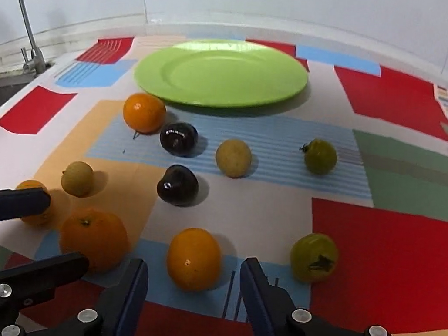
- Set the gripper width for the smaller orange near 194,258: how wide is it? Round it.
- 3 centimeters
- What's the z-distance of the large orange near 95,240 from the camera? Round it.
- 14 centimeters
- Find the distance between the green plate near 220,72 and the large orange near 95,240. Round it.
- 28 centimeters
